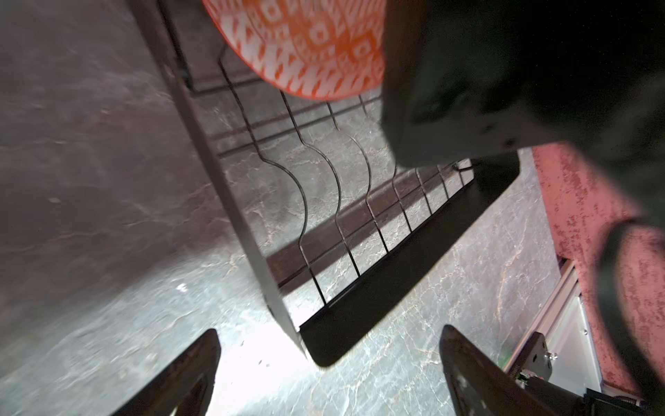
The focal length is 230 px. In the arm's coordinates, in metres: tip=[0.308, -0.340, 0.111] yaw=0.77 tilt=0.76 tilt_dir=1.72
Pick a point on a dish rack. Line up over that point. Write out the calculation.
Dish rack: at (412, 210)
Spot straight below the gripper: (265, 293)
Offset right in the image ≈ 0.162 m
Offset up in the image ≈ 0.068 m
Image right, in the arm's axes = (cos(yaw), sin(yaw)) = (cos(0.77), sin(0.77)) = (0.718, 0.696)
Image up, in the arm's axes = (-sin(yaw), cos(yaw)) = (-0.696, 0.718)
Move = offset right × image right + offset up × image up = 0.162 × (0.718, 0.696) + 0.068 × (-0.696, 0.718) = (0.069, 0.162) m
Goal = tip + move = (0.308, -0.340) + (0.069, 0.162) = (0.377, -0.178) m
Length of the move = √(0.069² + 0.162²) = 0.176 m
Lined up before the move (within 0.02 m)? 0.176 ≥ 0.02, so no
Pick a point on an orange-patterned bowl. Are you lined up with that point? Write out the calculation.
Orange-patterned bowl: at (308, 44)
Spot straight below the gripper: (265, 293)
Offset right in the image ≈ 0.003 m
Offset up in the image ≈ 0.147 m
Image right, in the arm's axes = (cos(yaw), sin(yaw)) = (cos(0.77), sin(0.77)) = (0.718, 0.696)
Image up, in the arm's axes = (-sin(yaw), cos(yaw)) = (-0.696, 0.718)
Move = offset right × image right + offset up × image up = 0.003 × (0.718, 0.696) + 0.147 × (-0.696, 0.718) = (-0.100, 0.108) m
Goal = tip + move = (0.308, -0.340) + (-0.100, 0.108) = (0.208, -0.232) m
Length of the move = √((-0.100)² + 0.108²) = 0.147 m
Lined up (within 0.02 m)? 0.147 ≥ 0.02, so no
